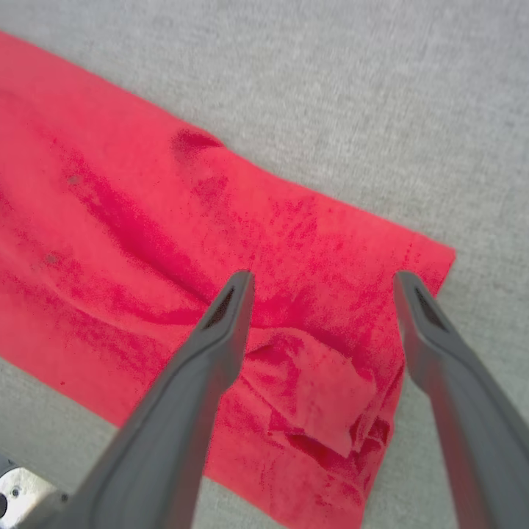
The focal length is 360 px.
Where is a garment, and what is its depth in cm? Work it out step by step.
Position in the image: (69, 220)
Opposite edges: (46, 383), (175, 118)
Span in pixels = √((175 − 46)² + (383 − 118)²) = 295 px
True span ≈ 13.9 cm
Depth = focal length × true span / span in pixels = 360 × 13.9 / 295 = 17.0 cm
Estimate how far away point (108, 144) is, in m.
0.17
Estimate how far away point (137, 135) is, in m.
0.17
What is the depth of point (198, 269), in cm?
15.5
